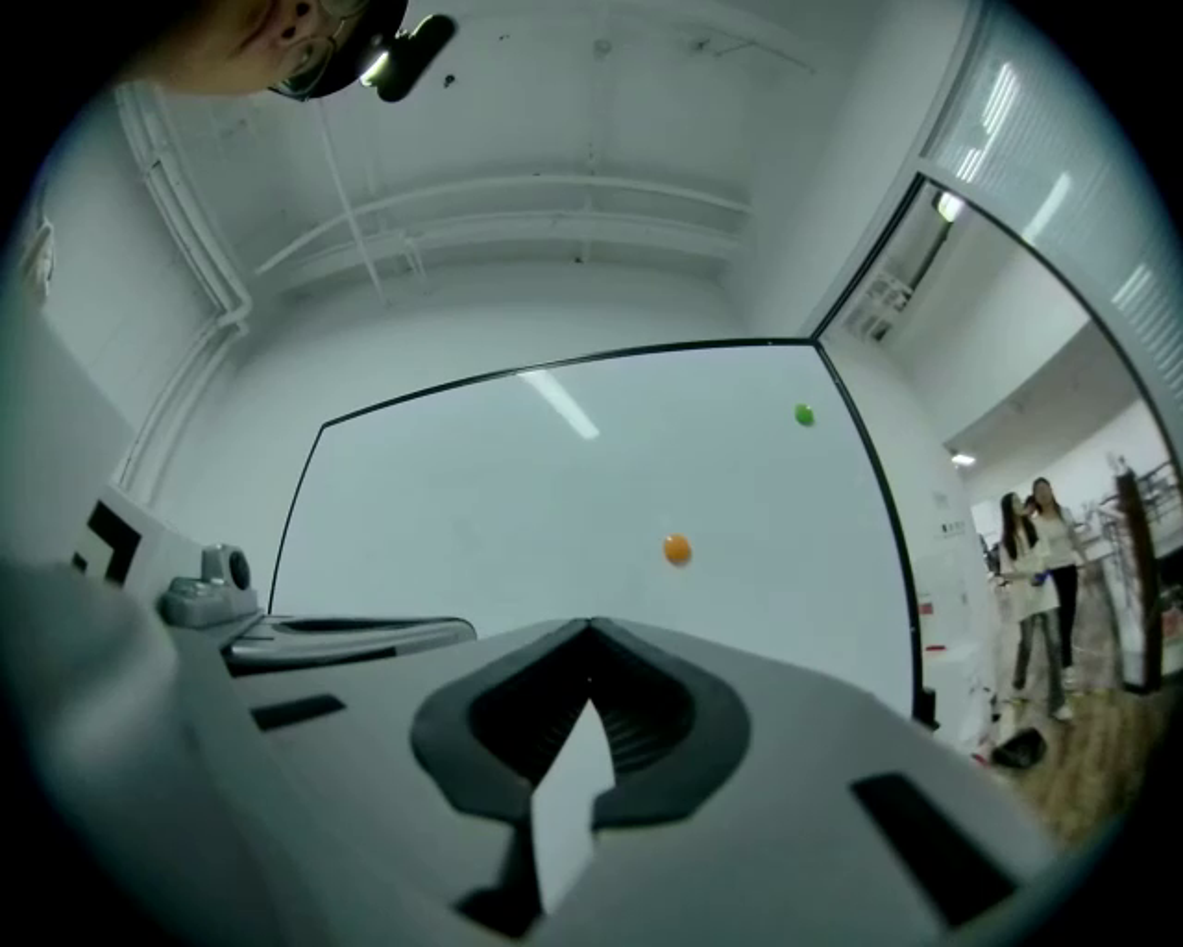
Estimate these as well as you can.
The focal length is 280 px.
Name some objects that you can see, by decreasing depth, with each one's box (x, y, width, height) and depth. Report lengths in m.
- whiteboard: [272, 344, 641, 370]; 0.324 m
- orange round magnet: [664, 535, 27, 31]; 0.313 m

